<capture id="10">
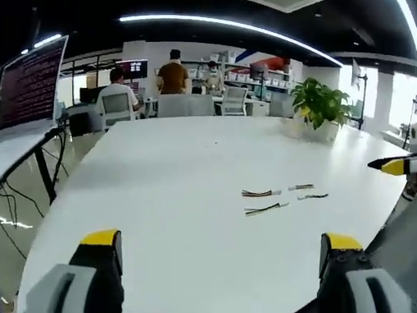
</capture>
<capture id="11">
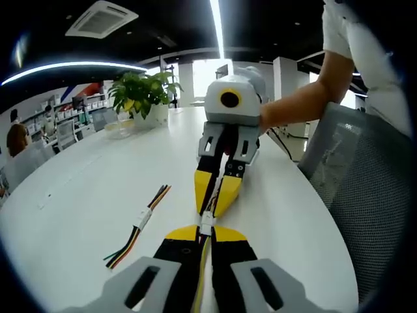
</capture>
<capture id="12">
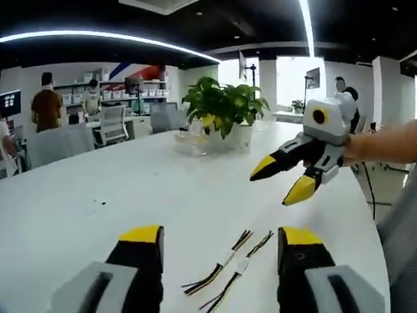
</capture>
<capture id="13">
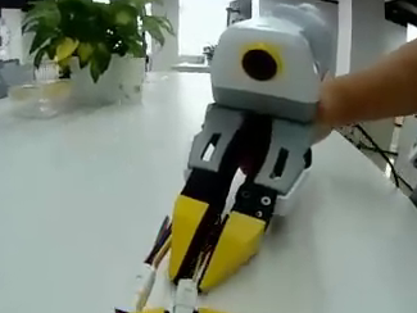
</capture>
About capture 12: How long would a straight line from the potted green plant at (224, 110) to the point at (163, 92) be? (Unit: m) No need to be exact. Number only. 6.09
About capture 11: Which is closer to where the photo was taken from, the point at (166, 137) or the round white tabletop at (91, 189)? round white tabletop at (91, 189)
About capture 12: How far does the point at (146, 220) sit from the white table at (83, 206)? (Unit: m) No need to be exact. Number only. 0.19
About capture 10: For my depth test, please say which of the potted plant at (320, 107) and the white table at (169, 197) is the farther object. potted plant
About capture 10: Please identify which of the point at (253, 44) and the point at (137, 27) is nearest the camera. point at (137, 27)
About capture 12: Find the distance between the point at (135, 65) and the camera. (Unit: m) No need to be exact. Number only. 5.29
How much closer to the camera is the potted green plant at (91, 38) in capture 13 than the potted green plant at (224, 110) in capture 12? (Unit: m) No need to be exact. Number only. 0.17
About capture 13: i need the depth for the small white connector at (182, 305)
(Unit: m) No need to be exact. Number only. 0.12
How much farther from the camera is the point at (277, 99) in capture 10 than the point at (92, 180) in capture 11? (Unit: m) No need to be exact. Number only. 2.44
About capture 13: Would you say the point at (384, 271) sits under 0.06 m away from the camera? No
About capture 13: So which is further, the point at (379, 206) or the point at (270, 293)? point at (379, 206)
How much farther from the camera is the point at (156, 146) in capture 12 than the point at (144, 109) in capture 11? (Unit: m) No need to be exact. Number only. 0.37
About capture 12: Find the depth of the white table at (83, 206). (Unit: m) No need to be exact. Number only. 0.35
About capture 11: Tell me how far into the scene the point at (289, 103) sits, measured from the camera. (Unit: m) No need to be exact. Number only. 0.24
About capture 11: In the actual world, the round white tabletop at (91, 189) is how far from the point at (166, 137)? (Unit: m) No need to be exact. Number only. 0.33
